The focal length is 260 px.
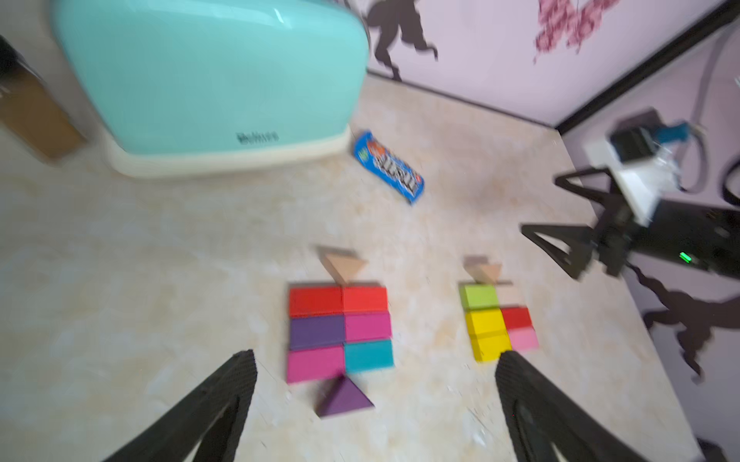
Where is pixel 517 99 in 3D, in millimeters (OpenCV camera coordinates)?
(378, -300, 675)

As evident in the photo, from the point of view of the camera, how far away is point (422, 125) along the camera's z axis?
493mm

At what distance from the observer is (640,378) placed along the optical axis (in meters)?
0.482

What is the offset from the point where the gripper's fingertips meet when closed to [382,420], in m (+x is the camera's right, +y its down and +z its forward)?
(0.011, 0.158, 0.193)

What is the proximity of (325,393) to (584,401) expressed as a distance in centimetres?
42.1

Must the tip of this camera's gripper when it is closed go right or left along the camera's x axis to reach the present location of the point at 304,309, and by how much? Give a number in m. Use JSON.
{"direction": "left", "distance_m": 0.075}

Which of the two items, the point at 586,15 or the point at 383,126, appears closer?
the point at 383,126

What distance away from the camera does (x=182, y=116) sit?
238 millimetres

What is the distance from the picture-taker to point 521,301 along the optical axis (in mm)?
417

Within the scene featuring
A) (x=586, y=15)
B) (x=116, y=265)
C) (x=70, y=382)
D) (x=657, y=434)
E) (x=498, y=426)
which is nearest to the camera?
(x=70, y=382)

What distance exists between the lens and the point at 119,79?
192 millimetres

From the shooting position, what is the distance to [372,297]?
0.318 m

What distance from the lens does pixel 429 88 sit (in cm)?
60.2

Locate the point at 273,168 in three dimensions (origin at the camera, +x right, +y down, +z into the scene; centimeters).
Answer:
(-13.3, -6.7, 34.4)

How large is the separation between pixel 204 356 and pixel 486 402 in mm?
345

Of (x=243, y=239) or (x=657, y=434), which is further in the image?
(x=657, y=434)

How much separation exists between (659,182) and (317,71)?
0.341 metres

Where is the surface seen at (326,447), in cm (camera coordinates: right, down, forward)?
(-4.6, 21.3, 25.9)

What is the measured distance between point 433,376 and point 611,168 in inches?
11.37

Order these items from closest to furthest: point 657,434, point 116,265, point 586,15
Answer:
point 116,265
point 657,434
point 586,15

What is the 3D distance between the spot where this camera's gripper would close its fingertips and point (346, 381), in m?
0.195

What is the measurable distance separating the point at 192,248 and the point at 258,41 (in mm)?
202

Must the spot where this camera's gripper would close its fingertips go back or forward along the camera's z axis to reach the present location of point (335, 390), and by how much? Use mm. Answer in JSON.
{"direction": "forward", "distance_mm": 168}

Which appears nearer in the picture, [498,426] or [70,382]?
[70,382]

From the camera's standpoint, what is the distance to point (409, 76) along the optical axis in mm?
568

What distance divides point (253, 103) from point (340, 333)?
0.802 feet

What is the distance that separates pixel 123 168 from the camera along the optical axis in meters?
0.260
